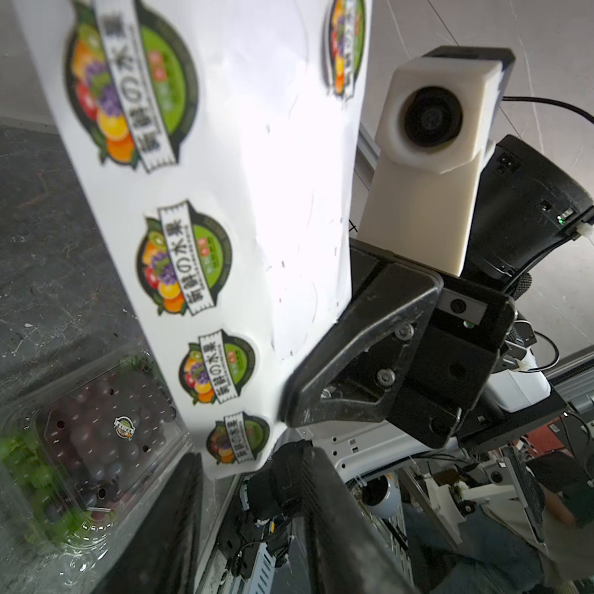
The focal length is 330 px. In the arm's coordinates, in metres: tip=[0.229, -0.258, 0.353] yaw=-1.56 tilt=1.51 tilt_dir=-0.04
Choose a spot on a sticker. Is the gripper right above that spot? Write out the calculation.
Sticker: pixel (130, 67)
Spot straight below the gripper: (232, 484)
Error right in the image: about -0.080 m
Error up in the image: about 0.004 m
Image right, in the arm's axes = (cos(yaw), sin(yaw)) = (cos(-1.56), sin(-1.56)) = (0.011, -1.000)
Image up, in the arm's axes = (-sin(yaw), cos(yaw)) = (1.000, 0.011)
Move = error right * image right + error up * image up = -0.080 * (0.011, -1.000) + 0.004 * (1.000, 0.011) = (0.003, 0.080) m
Target = tip + move = (0.229, -0.258) + (0.003, 0.080) = (0.232, -0.178) m
Length of the move = sqrt(0.003^2 + 0.080^2) = 0.080 m
Lined up (within 0.02 m)? 0.080 >= 0.02, so no
